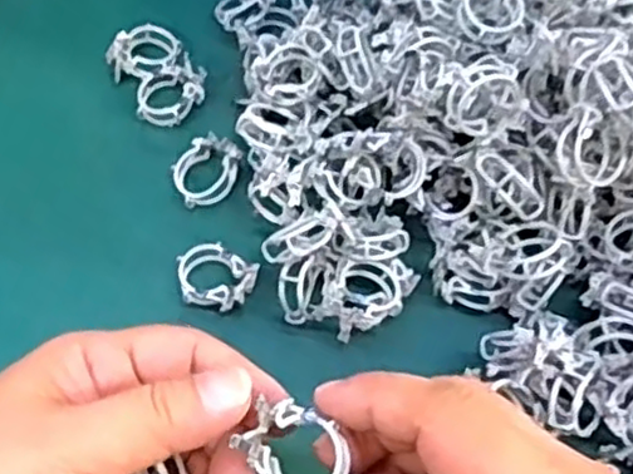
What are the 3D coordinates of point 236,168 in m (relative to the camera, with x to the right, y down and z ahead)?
(-0.035, -0.029, 0.355)

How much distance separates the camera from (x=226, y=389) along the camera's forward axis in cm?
22.6

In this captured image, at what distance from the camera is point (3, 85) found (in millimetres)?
384

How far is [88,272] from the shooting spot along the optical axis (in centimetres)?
33.7

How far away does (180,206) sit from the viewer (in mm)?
352

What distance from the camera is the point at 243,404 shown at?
0.225 m

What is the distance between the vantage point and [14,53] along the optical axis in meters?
0.394

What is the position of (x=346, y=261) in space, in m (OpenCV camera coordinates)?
(0.010, 0.010, 0.322)

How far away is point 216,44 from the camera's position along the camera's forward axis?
398 mm

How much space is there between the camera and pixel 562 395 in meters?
0.291

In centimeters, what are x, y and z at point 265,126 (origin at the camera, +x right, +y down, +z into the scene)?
(-2.1, -4.3, 33.1)

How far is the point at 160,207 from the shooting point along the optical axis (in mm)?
352
